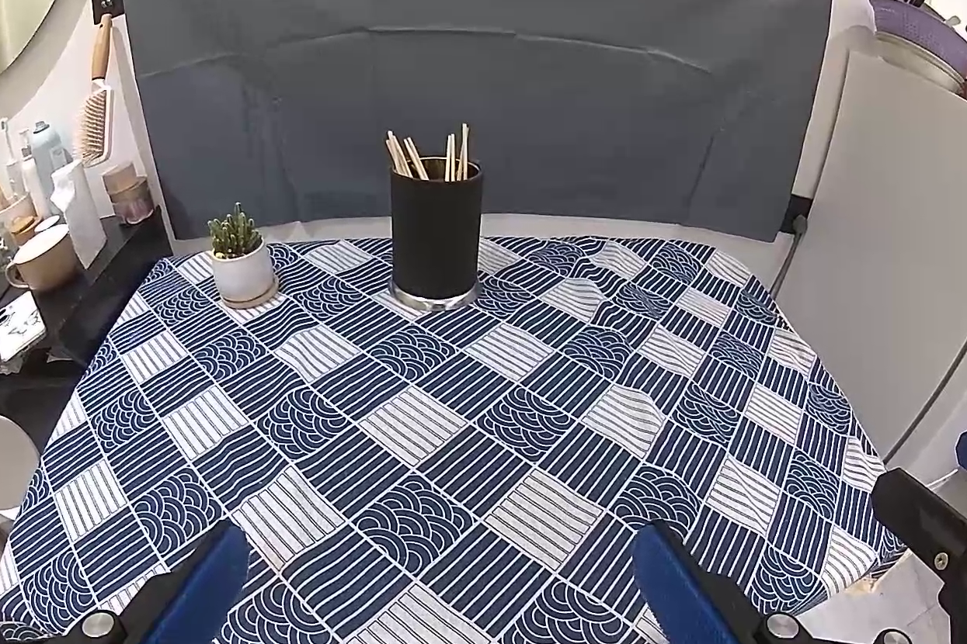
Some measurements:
Q: Tell me the width of the black cylindrical holder in the real world. (Unit: centimetres)
A: 10.1 cm
Q: Quick one: depth of the small potted plant, in centimetres?
A: 53.5 cm
